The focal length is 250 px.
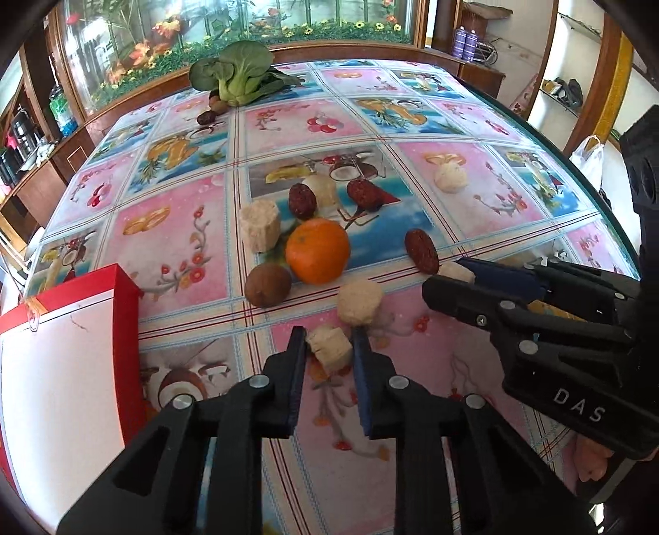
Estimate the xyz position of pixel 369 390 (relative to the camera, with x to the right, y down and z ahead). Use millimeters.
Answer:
(14, 39, 77)

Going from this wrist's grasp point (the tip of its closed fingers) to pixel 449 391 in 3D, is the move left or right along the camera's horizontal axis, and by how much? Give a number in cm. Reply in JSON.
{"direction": "right", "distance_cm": 6.1}

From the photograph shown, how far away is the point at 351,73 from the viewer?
0.346 meters

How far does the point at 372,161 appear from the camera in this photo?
197 millimetres

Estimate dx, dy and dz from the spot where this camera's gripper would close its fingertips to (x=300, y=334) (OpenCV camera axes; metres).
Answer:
(-0.011, -0.007, -0.022)

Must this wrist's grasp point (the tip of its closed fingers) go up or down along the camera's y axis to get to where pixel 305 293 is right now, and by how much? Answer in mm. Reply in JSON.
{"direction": "up", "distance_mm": 23}

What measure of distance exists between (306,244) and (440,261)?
0.273ft

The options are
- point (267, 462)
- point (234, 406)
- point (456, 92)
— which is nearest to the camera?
point (234, 406)

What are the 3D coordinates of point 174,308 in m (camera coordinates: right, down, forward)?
(-0.090, 0.022, 0.129)

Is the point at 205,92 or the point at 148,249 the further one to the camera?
the point at 205,92

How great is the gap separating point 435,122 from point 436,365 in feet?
0.928

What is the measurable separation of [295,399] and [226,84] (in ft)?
1.173

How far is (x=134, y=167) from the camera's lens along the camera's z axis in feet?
0.710

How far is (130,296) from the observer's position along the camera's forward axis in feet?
0.393

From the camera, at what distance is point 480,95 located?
0.362m

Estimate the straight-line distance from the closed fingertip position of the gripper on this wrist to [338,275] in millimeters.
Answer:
33

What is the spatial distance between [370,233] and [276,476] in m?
0.145

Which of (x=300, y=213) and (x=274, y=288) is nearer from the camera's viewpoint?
(x=274, y=288)

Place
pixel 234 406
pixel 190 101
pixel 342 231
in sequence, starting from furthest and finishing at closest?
pixel 190 101
pixel 342 231
pixel 234 406

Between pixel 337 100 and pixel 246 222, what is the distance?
0.254 metres

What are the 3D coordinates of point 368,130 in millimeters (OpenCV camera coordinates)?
(43, -144, 228)

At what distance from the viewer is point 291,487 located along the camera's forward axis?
0.082m

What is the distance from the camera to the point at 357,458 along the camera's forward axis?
3.52 inches

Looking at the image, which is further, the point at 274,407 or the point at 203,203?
the point at 203,203

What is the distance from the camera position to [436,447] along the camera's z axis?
0.159ft

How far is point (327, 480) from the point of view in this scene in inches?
3.30

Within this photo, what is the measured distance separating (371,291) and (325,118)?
0.219m
